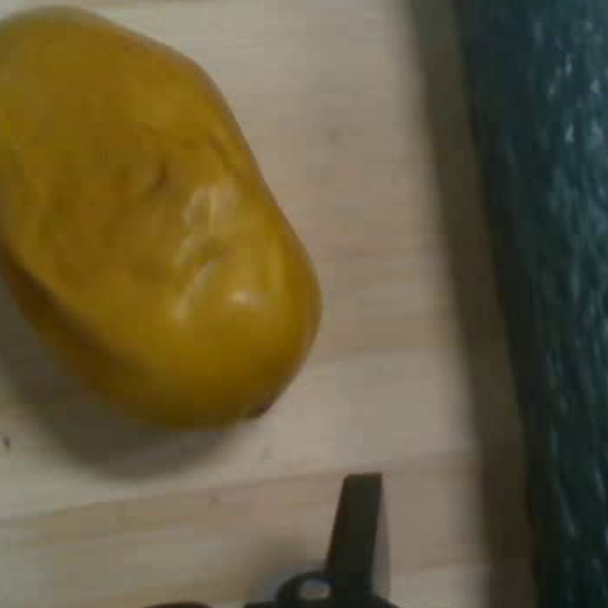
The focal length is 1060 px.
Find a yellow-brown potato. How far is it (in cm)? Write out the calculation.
Position in the image: (143, 244)
Endpoints: (20, 14), (236, 418)
Size in the image = √((236 − 20)² + (418 − 14)²) = 458 px
Real size ≈ 8.4 cm
Distance = focal length × real size ÷ size in the image = 1060 × 8.4 ÷ 458 = 19.4 cm
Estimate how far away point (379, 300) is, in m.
0.240
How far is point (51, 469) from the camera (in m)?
0.225
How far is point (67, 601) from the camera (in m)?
0.219
